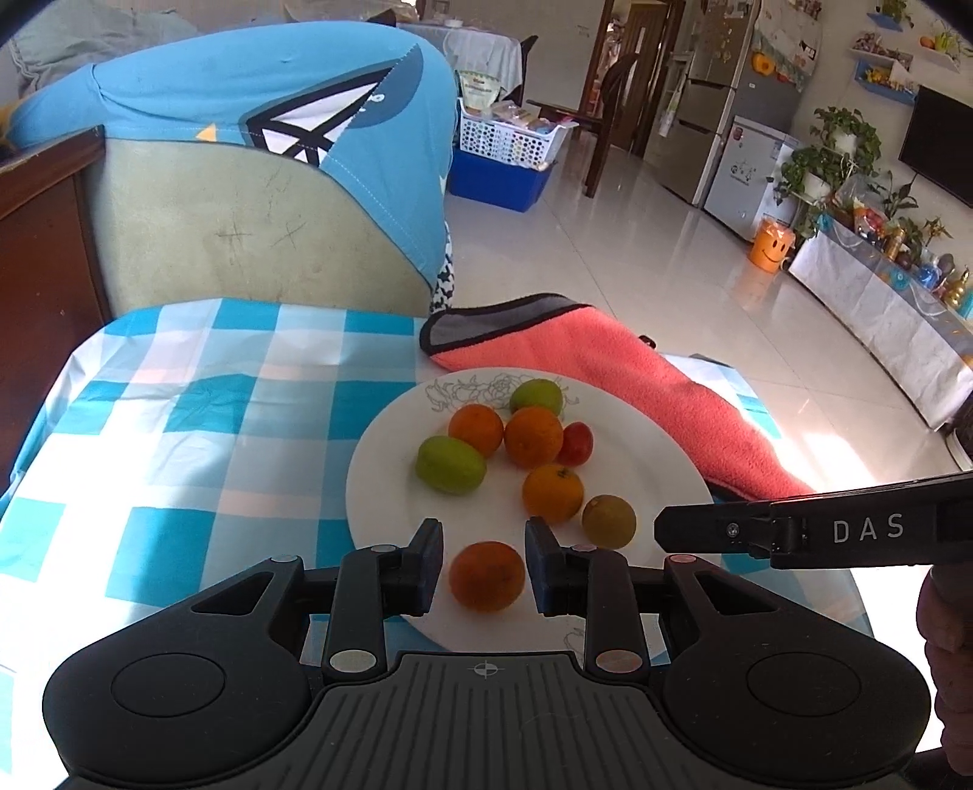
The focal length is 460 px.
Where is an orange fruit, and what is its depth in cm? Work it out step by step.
Position in the image: (535, 434)
Edge pixels: (504, 437), (562, 437)
Span in pixels = 562 - 504 = 58 px
Real span ≈ 3.2 cm
Depth = focal length * real span / span in pixels = 460 * 3.2 / 58 = 25.4 cm
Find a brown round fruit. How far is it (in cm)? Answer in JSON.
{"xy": [488, 574], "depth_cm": 15.9}
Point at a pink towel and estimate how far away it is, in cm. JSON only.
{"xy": [548, 333], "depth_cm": 33.7}
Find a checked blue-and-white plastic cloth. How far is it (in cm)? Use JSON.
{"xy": [187, 451], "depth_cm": 22.6}
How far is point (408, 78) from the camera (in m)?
0.246
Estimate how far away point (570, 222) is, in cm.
165.7
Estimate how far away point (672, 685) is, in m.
0.053
